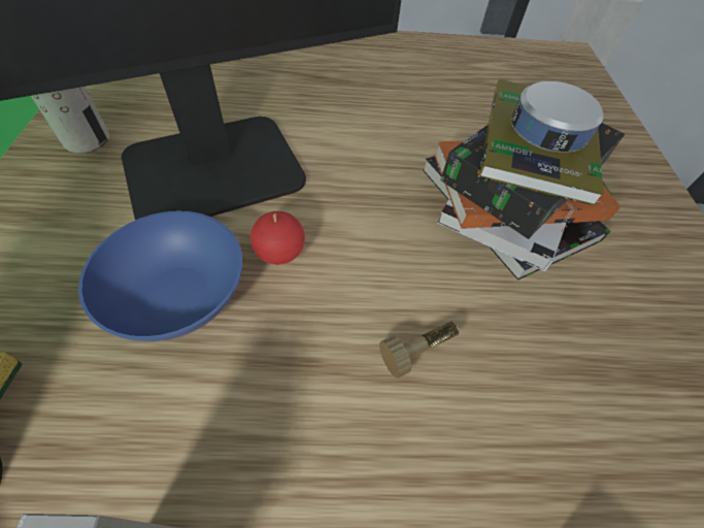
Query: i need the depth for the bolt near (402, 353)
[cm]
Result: roughly 37.6 cm
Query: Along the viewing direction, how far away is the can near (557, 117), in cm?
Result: roughly 40.0 cm
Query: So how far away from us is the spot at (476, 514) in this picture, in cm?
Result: roughly 33.6 cm
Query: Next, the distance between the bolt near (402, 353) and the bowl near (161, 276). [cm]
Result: roughly 27.7 cm
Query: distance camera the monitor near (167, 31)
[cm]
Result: roughly 39.9 cm
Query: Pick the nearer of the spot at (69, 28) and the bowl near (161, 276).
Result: the spot at (69, 28)
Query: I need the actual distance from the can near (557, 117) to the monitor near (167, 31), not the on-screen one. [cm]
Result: roughly 39.8 cm
